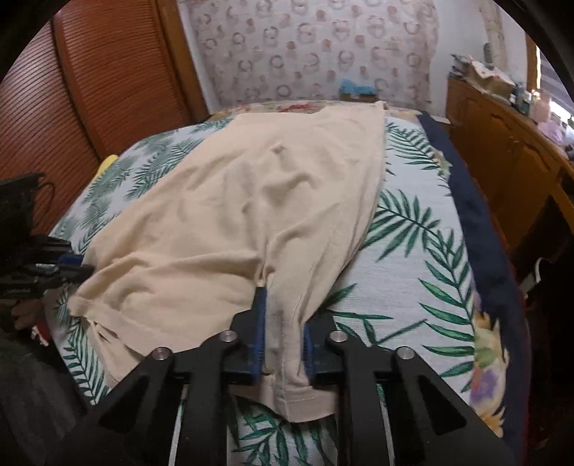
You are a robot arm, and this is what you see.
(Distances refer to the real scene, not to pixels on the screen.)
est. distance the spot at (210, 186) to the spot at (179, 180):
1.7 inches
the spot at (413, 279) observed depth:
4.8 inches
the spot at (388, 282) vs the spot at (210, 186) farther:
The spot at (210, 186)
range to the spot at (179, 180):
7.8 inches
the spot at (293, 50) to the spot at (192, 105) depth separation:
7.5 inches
